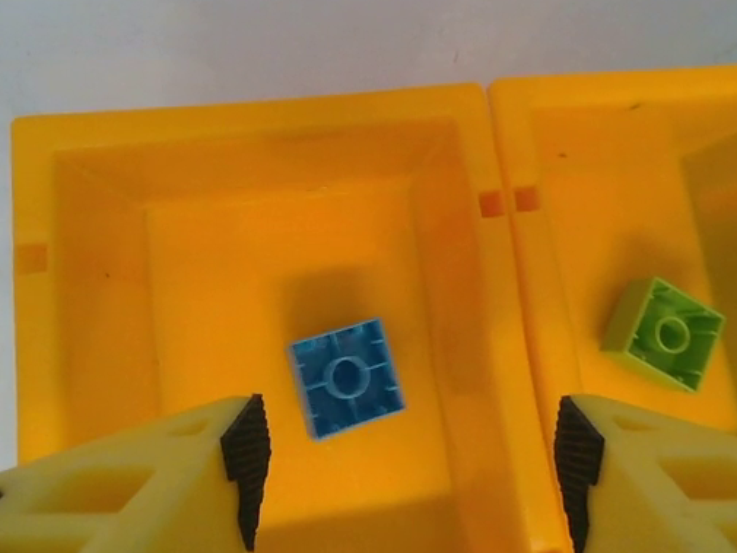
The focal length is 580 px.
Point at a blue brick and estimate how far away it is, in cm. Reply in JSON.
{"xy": [349, 378], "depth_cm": 18.8}
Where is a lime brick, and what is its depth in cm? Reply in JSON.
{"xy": [663, 331], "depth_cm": 21.1}
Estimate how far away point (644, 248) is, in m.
0.236
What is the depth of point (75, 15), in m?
0.222
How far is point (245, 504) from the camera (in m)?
0.083
